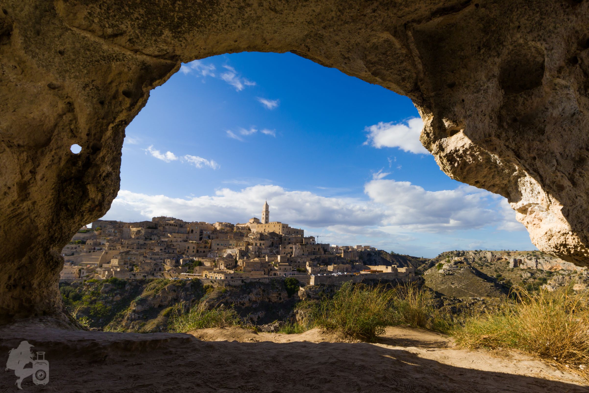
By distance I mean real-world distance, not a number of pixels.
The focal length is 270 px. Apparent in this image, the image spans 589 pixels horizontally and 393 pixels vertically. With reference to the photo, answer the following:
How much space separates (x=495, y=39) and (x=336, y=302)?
5.18m

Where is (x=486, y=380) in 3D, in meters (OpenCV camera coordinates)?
(2.17, 2.08, 3.00)

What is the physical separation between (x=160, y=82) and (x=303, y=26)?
89.6 inches

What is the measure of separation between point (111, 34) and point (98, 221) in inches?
3557

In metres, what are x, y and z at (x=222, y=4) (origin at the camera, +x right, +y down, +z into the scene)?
(-0.91, -2.41, 3.40)

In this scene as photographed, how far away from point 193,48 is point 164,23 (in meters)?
0.44

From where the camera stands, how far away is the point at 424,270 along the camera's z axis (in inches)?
2053

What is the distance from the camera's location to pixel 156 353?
336 cm

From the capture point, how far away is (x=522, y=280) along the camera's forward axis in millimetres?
32945

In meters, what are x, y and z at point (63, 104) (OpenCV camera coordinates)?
(-3.22, -1.29, 3.82)

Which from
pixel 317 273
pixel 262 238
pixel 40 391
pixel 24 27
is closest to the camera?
pixel 40 391

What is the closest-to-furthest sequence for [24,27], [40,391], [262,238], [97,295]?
[40,391] < [24,27] < [97,295] < [262,238]

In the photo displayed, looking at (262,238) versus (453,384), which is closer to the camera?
(453,384)

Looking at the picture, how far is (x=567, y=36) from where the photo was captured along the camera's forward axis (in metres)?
3.25

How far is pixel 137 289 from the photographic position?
38.2 meters

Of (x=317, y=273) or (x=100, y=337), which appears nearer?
(x=100, y=337)

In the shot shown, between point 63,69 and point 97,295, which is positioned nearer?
point 63,69

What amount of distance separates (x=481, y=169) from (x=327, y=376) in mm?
3574

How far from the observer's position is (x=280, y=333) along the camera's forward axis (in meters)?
5.73

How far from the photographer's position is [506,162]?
3731mm

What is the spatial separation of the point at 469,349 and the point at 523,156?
10.0 ft

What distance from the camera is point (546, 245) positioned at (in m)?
3.51

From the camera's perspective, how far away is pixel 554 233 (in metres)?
3.33
